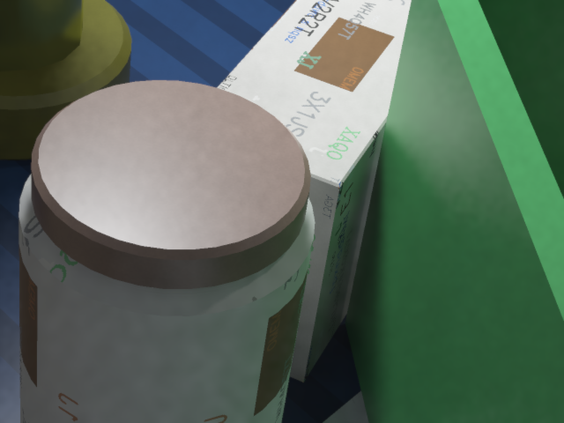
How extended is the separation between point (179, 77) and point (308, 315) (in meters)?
0.201

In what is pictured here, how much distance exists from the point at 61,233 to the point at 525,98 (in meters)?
0.180

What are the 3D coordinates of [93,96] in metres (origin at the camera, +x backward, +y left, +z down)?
(-0.433, 0.057, -0.035)

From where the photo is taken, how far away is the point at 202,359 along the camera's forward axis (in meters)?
0.410

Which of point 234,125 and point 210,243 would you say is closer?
point 210,243

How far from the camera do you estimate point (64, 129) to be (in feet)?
1.378

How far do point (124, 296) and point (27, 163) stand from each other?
9.70 inches

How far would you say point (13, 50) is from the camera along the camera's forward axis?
613 mm

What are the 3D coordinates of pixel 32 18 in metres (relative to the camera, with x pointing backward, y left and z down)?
(-0.605, 0.105, -0.081)

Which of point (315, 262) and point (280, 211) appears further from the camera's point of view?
point (315, 262)

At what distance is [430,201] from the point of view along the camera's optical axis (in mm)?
455

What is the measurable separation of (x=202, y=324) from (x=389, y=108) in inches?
5.48

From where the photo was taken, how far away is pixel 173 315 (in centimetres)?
39.6

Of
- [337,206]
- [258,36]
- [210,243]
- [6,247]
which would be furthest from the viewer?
[258,36]

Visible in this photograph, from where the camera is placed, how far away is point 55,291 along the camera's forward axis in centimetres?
40.5

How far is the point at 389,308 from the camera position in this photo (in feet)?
1.664

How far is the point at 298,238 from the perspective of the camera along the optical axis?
42.0 centimetres
